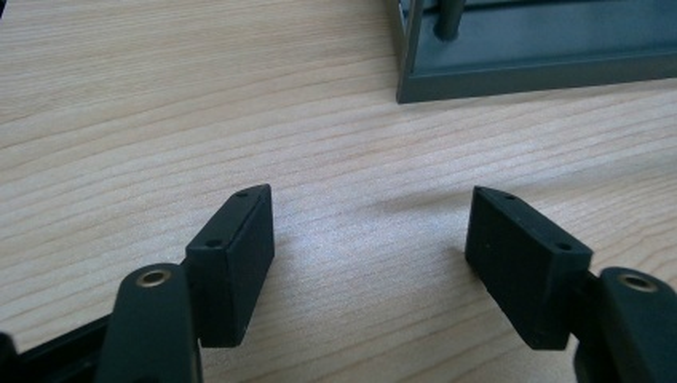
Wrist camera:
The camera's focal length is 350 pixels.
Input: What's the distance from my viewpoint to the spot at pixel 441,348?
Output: About 9.8 cm.
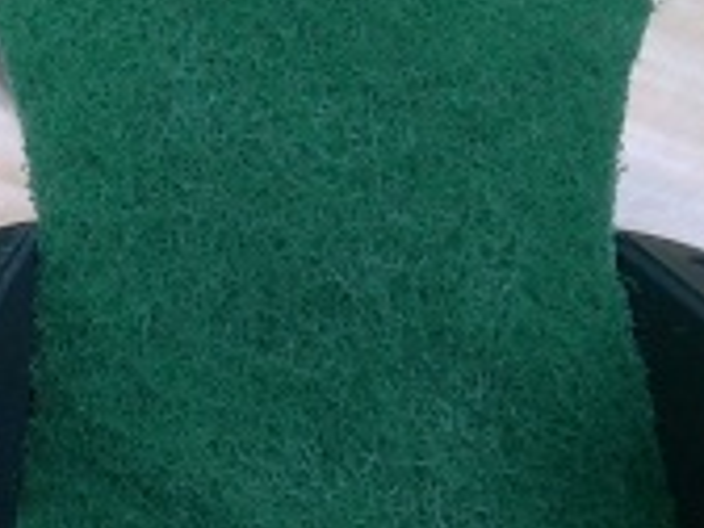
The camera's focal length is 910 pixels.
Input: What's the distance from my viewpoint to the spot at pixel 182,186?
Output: About 9.0 cm.
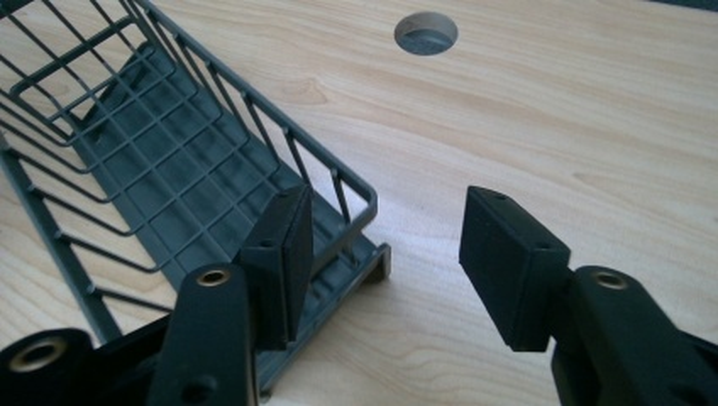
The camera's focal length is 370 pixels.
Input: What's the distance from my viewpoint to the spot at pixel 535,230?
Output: About 7.9 cm.
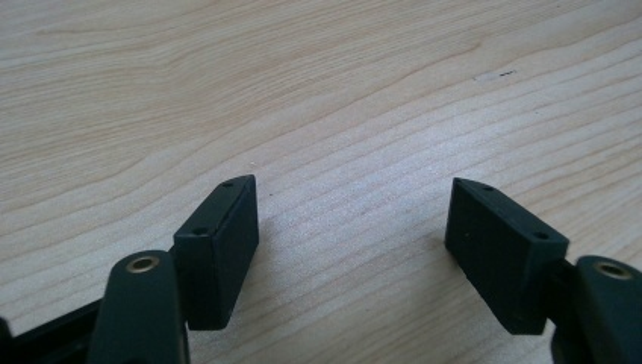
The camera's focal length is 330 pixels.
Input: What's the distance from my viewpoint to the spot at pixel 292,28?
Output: About 16.2 cm.
